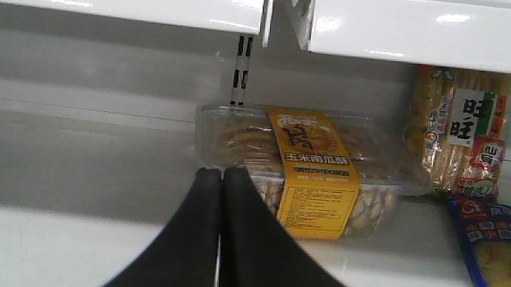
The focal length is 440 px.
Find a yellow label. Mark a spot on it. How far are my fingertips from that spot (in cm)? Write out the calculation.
Where the fingertips would meet: at (223, 200), depth ≈ 12.0 cm
Yellow label: at (323, 179), depth ≈ 42.4 cm
Forward = object depth − fingertip depth = 42.4 − 12.0 = 30.4 cm
Right of the fingertips ≈ 9.5 cm
Down from the fingertips ≈ 5.6 cm
Distance = √(forward² + right² + down²) = √(30.4² + 9.5² + 5.6²) = 32.3 cm
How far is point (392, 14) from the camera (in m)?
0.200
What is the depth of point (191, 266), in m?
0.071
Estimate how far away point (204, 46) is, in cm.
60.7
